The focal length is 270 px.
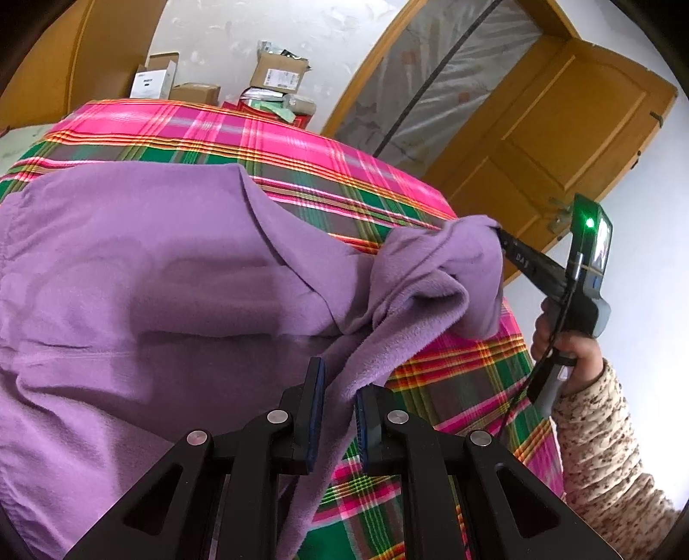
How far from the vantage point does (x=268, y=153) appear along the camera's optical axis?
0.979ft

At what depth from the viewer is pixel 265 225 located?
197 millimetres

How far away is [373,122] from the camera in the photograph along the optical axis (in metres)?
1.333

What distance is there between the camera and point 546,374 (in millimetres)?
204

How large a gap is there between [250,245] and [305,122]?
0.944m

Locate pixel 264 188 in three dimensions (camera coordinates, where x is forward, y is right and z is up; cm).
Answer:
(25.4, -8.3, 11.2)

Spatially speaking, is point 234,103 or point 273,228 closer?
point 273,228

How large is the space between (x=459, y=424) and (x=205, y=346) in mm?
215

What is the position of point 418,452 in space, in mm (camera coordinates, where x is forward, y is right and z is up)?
(62, 21, -43)

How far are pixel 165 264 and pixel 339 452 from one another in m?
0.159

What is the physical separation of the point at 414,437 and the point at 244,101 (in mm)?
1081

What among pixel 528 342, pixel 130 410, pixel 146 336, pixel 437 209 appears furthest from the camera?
pixel 528 342

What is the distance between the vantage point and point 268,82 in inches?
29.23

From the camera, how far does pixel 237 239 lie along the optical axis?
0.188 m

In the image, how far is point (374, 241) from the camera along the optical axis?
11.58 inches

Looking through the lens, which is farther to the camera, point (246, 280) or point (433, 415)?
point (433, 415)

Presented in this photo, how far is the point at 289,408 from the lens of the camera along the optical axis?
8.7cm

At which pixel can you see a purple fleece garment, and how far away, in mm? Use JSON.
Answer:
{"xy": [151, 267], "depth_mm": 145}
